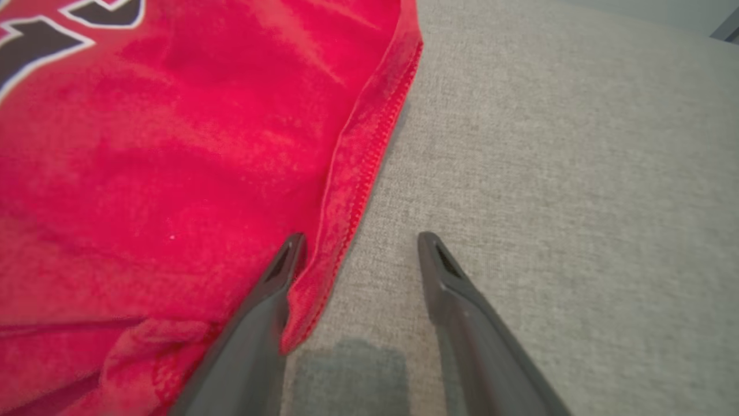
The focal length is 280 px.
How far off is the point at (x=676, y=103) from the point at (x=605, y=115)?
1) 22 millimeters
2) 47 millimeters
2)
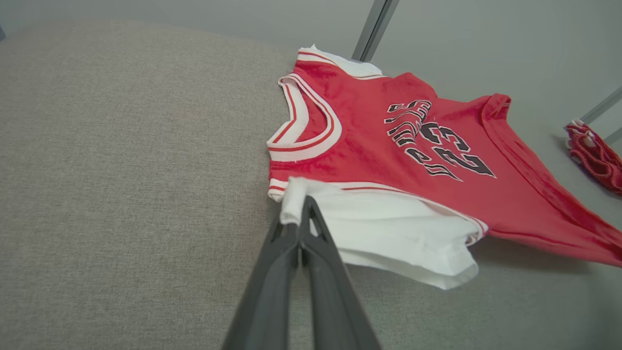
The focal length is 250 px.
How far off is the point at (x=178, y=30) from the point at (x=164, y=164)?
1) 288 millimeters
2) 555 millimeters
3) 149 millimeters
1)
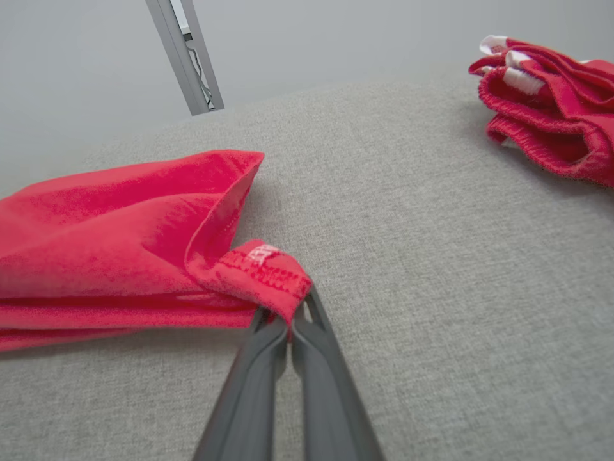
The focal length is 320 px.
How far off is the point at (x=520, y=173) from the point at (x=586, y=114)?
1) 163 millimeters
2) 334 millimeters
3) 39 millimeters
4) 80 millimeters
3)
